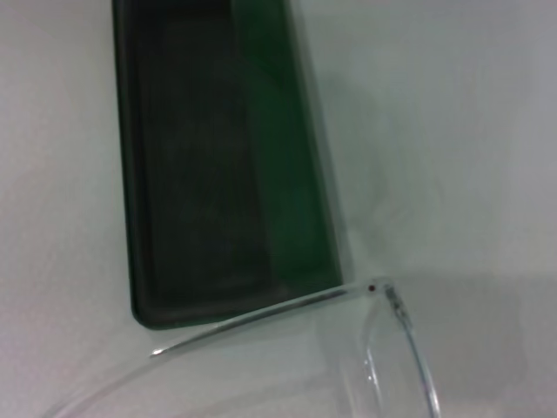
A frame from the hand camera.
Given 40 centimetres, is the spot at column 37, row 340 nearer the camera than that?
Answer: yes
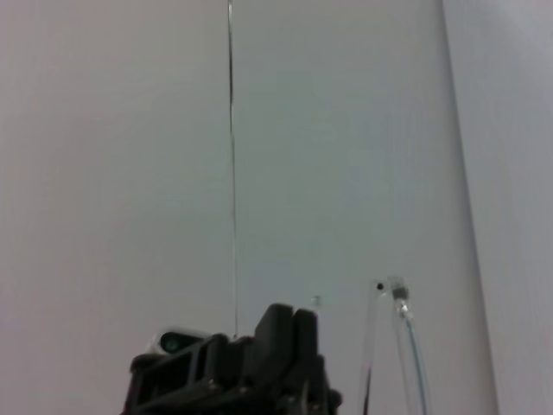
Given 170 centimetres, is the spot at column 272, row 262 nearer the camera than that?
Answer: yes
